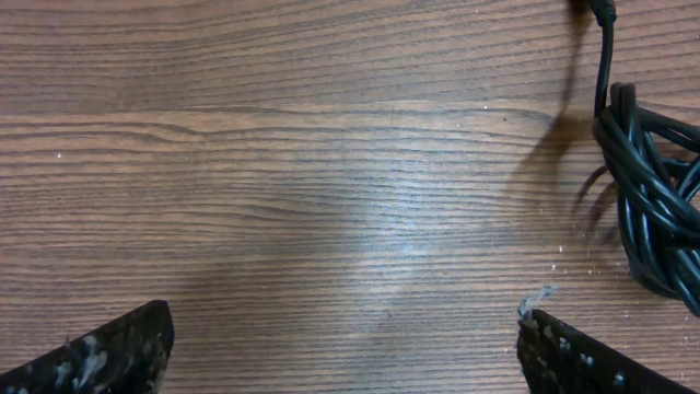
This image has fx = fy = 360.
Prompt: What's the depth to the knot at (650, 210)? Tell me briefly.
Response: Depth: 13.8 cm.

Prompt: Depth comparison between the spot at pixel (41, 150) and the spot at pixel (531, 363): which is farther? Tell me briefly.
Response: The spot at pixel (41, 150) sits farther back.

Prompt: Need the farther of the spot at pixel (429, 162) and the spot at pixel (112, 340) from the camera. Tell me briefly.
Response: I think the spot at pixel (429, 162).

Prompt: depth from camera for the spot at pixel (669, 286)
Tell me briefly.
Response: Approximately 15.5 cm.

